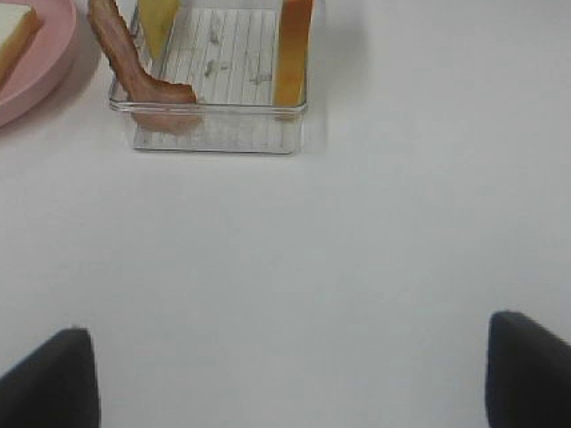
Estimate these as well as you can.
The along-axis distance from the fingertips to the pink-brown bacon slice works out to 35.0cm.
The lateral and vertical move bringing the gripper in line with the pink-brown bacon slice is 10.6cm left and 1.7cm up.
